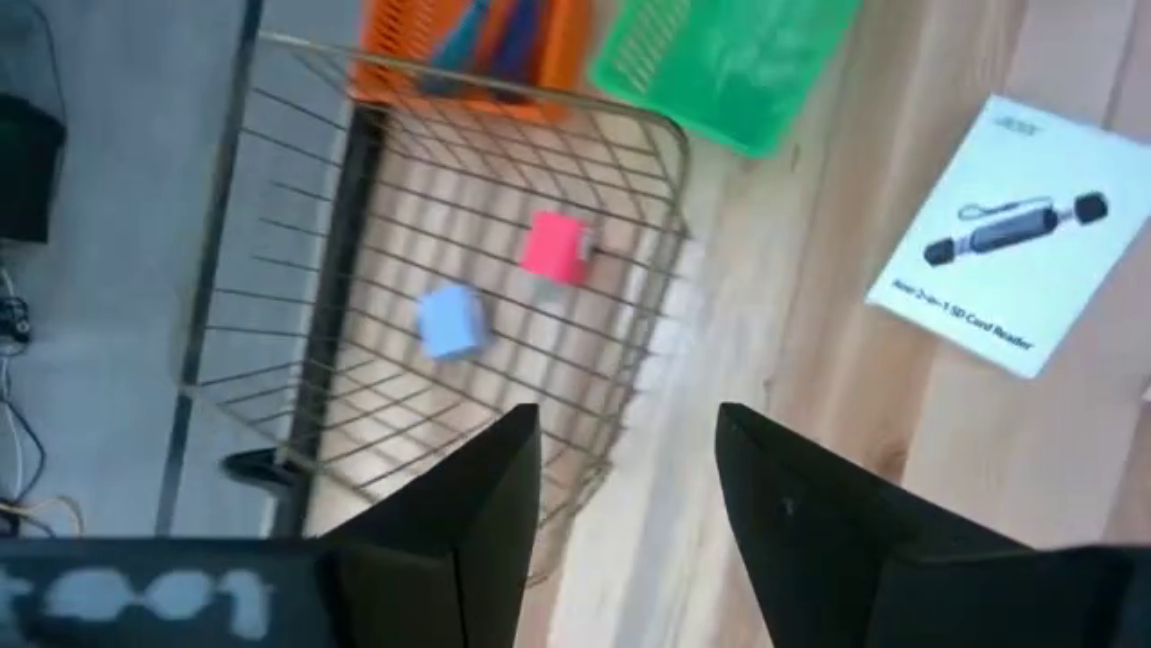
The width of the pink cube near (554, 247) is 3.8 centimetres.
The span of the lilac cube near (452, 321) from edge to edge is 4.6 centimetres.
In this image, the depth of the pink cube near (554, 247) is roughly 35.7 centimetres.
